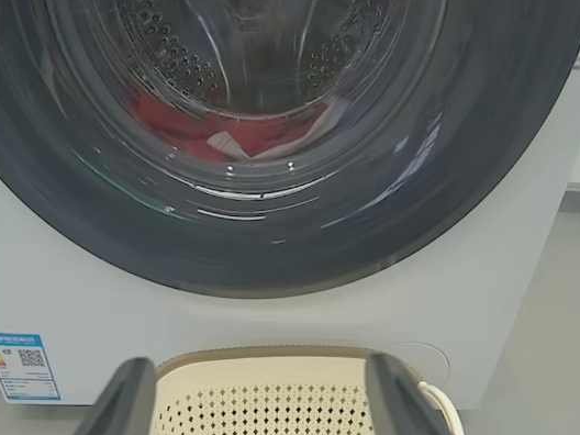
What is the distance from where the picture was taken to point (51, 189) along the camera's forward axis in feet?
1.410

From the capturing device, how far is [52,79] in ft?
1.399

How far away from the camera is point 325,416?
56.8 centimetres

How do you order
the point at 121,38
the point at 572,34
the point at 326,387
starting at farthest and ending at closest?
the point at 326,387, the point at 121,38, the point at 572,34

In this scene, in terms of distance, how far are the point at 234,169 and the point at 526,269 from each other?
29.4 cm

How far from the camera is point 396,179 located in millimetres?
440

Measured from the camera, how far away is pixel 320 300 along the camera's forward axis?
534 millimetres

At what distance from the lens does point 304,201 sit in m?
0.454

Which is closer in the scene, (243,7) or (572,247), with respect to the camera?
(243,7)

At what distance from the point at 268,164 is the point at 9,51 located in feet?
0.723

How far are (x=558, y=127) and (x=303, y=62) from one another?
21.5 cm

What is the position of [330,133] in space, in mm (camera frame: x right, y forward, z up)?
(35, 489, 70)

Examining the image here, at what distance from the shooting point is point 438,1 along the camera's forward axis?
42.9 centimetres

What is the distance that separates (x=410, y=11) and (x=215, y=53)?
0.161m

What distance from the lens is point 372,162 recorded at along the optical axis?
1.480 ft

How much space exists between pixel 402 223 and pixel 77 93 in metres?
0.279

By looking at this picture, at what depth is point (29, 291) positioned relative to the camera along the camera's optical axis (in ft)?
1.670

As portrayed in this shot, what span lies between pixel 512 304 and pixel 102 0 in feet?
1.520

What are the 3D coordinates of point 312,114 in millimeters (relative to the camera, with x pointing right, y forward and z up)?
(20, 507, 89)

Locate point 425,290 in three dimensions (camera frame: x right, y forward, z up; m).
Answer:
(0.134, 0.535, -0.073)

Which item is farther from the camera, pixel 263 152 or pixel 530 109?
pixel 263 152

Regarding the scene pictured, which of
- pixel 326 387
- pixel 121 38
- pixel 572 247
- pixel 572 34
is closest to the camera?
pixel 572 34

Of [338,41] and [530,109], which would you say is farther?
[338,41]
